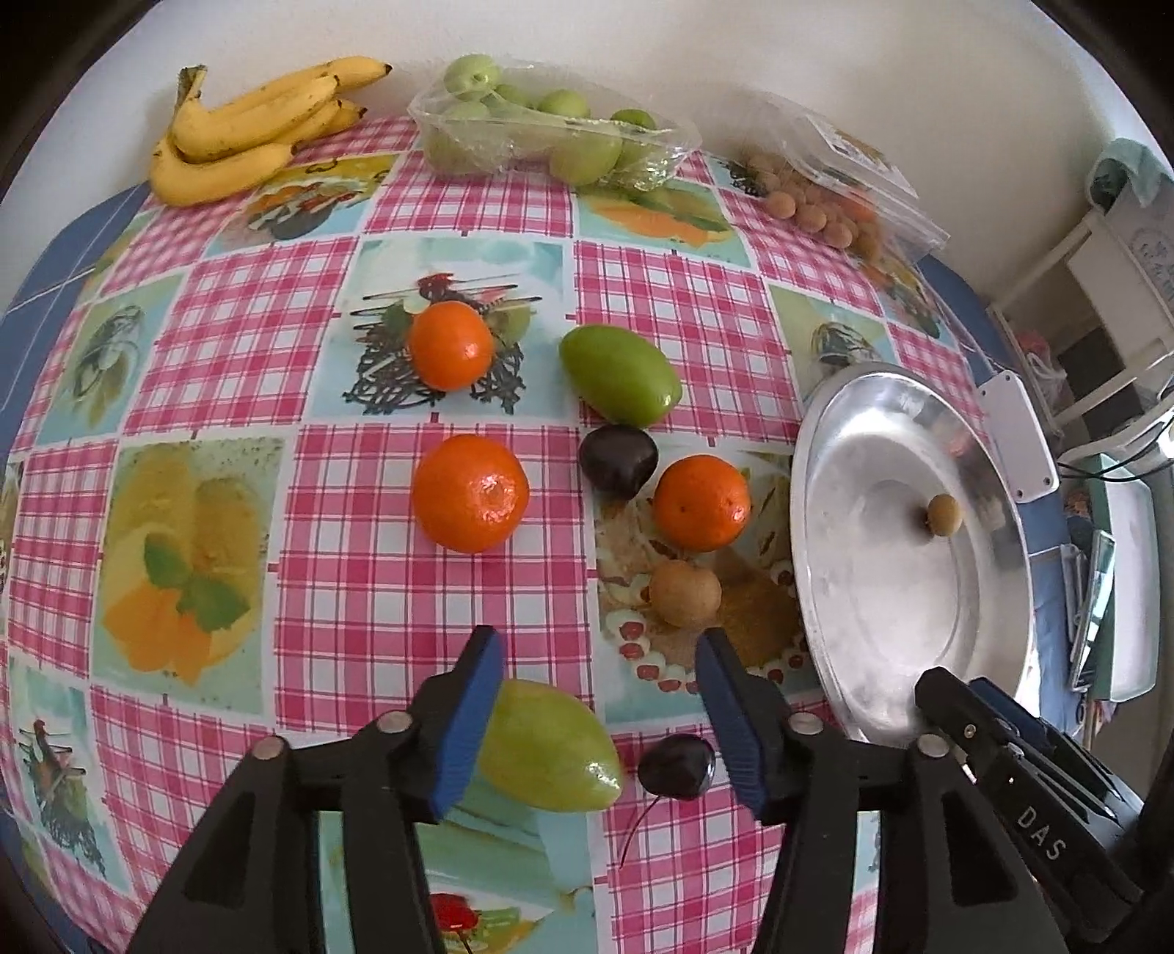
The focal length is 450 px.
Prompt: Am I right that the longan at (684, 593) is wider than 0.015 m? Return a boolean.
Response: true

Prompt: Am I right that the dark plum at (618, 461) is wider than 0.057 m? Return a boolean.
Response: false

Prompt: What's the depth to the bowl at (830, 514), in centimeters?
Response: 21 cm

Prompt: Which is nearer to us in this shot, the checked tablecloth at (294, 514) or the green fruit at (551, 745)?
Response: the green fruit

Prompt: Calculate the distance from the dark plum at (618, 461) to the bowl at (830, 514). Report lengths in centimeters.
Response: 12 cm

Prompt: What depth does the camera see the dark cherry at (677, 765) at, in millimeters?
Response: 139 mm

